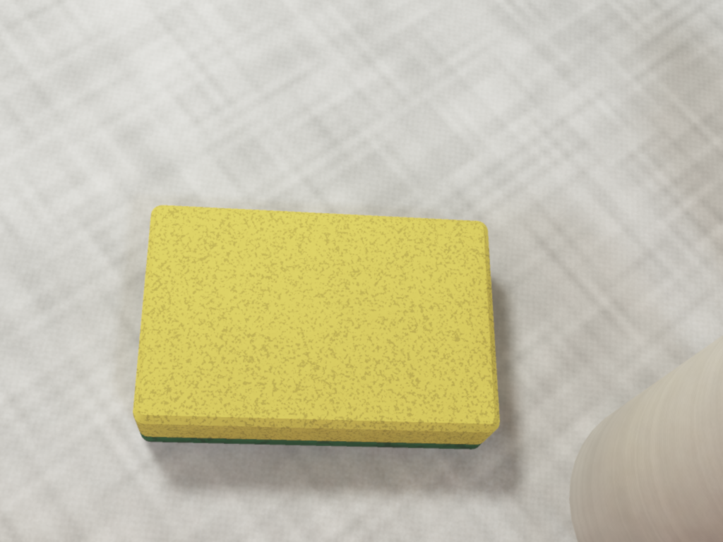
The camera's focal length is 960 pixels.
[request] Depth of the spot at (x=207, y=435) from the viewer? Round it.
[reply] 28 cm
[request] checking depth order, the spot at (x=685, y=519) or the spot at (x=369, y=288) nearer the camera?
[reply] The spot at (x=685, y=519)
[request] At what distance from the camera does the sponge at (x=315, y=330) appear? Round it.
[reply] 28 cm
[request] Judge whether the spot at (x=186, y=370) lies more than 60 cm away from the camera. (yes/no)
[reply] No
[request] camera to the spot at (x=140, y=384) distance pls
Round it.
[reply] 27 cm
